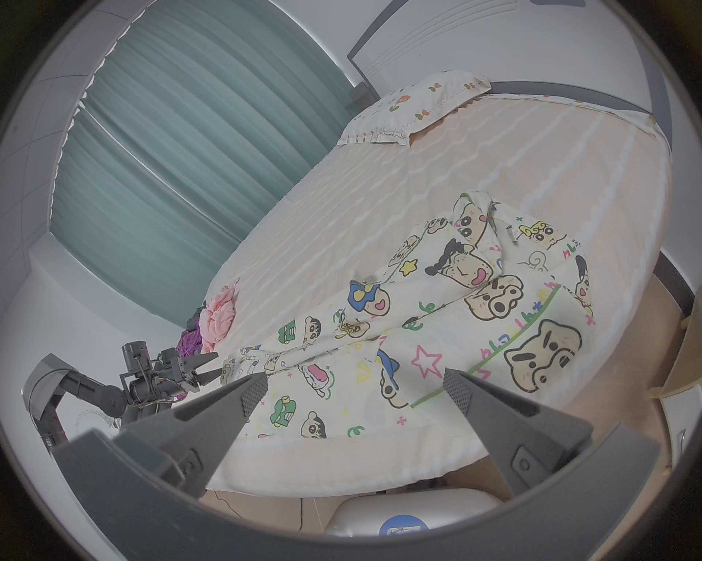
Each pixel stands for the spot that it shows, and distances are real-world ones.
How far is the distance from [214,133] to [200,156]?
211 millimetres

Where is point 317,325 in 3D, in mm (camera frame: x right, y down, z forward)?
(-50, 66, 276)

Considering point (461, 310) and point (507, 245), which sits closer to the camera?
point (461, 310)

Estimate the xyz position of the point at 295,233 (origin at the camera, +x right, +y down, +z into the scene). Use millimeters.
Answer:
(-172, -148, 572)

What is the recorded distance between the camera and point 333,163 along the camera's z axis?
829 mm

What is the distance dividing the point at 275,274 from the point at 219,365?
0.32 meters

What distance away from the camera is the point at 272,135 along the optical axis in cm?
118.5

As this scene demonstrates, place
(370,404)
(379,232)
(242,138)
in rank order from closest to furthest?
(370,404)
(379,232)
(242,138)

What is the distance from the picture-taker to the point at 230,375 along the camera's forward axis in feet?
1.11

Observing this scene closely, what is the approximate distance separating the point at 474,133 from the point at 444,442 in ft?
1.68

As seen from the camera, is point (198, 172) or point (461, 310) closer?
point (461, 310)

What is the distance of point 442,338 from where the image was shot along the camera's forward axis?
12.9 cm

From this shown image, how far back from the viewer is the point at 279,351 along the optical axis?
1.007 ft

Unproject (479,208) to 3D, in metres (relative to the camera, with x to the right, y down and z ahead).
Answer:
(0.131, -0.074, 0.163)

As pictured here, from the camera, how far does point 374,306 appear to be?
174 millimetres

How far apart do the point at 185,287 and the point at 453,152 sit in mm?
2493

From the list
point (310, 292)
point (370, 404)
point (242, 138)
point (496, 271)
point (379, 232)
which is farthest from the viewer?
point (242, 138)

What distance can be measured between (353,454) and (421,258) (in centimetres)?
21.4

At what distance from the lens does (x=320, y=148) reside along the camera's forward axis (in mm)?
1361

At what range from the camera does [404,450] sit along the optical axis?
128 mm

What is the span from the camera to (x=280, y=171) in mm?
1378

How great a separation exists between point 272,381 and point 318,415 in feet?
0.34
